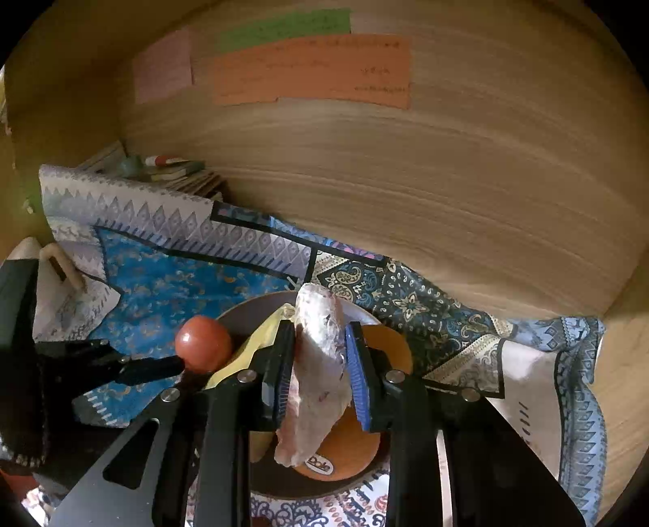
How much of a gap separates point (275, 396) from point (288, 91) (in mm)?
232

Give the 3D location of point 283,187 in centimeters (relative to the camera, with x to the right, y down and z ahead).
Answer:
(-3.7, -8.8, 26.1)

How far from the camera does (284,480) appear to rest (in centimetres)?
13.1

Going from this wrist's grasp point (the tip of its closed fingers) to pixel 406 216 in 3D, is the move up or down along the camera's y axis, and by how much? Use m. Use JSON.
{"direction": "up", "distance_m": 0.086}

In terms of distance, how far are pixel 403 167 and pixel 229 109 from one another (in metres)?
0.190

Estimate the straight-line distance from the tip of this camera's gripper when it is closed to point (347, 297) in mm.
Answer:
152

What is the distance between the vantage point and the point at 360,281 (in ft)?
0.879

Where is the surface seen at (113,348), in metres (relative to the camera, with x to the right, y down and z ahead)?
(-0.159, 0.062, 0.139)

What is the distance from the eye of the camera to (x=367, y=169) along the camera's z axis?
21.0 centimetres

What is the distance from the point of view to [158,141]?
286mm

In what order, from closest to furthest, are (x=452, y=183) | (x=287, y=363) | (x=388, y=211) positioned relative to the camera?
(x=287, y=363) < (x=452, y=183) < (x=388, y=211)

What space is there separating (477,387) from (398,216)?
18.9 centimetres

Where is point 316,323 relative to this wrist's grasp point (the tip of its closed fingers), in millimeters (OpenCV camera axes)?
(-2, -10, -8)

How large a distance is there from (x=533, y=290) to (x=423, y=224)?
15.1 centimetres

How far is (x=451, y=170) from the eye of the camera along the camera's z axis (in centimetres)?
17.5

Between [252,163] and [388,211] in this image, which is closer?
[388,211]

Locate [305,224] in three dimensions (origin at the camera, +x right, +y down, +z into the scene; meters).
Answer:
(-0.014, -0.050, 0.279)

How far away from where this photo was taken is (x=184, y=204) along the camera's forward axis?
0.722ft

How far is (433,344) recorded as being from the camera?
0.235m

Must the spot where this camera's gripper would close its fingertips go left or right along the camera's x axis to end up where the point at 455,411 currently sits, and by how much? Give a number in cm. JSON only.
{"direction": "right", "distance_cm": 4.0}

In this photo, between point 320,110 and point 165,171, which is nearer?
point 320,110

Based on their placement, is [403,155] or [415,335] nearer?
[403,155]

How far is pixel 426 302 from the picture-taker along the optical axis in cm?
23.8

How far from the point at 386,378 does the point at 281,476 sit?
137mm

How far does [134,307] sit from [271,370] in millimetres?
280

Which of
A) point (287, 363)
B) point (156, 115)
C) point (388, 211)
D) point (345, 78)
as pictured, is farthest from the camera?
point (156, 115)

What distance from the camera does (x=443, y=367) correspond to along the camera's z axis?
0.212 meters
